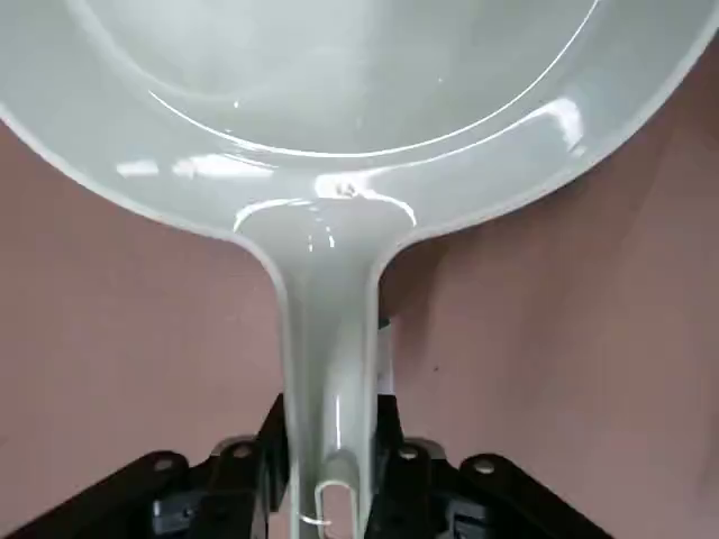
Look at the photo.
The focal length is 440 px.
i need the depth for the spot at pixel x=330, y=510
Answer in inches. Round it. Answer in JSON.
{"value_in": 6}
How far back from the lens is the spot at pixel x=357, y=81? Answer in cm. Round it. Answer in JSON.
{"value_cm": 16}
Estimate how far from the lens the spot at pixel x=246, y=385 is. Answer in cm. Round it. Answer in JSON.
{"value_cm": 22}
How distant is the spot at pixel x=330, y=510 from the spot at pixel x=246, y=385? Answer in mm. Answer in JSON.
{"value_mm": 93}
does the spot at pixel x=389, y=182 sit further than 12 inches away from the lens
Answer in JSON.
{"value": false}
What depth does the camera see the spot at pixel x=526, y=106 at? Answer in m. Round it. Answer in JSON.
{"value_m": 0.15}
